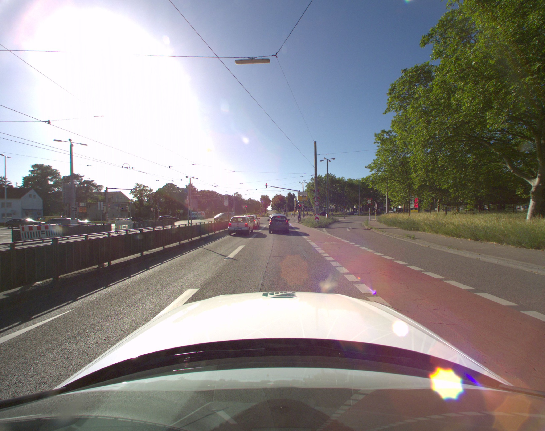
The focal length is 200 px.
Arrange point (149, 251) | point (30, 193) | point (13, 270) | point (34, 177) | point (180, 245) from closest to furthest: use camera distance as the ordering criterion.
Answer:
1. point (13, 270)
2. point (149, 251)
3. point (180, 245)
4. point (30, 193)
5. point (34, 177)

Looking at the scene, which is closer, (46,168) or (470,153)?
(470,153)

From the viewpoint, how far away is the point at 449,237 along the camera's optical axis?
11.1 meters

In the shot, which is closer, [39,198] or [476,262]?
[476,262]

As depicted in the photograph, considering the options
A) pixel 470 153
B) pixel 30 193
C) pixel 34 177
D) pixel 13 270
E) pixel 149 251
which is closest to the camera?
pixel 13 270

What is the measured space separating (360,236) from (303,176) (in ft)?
43.9

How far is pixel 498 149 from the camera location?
17658mm

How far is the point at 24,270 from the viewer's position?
4.00 metres

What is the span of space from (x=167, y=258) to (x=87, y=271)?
2224mm

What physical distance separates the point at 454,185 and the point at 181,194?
243 feet

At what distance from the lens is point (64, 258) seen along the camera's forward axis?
4.78 meters

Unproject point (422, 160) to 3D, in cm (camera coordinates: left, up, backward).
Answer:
(-1475, 538, -2054)

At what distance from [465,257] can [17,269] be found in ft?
38.7

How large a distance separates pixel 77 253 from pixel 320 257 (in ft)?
22.6

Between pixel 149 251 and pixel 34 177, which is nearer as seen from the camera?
pixel 149 251

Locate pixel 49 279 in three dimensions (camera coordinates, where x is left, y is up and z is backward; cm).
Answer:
(515, -146, -463)

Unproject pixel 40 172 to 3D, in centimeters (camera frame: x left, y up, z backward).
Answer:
(7862, 1386, -6790)

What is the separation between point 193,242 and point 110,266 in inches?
209

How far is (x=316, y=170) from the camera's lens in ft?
82.9

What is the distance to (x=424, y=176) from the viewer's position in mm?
21373

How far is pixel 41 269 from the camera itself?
4281 millimetres

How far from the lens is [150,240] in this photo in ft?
26.3

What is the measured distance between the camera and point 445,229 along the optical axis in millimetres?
11446
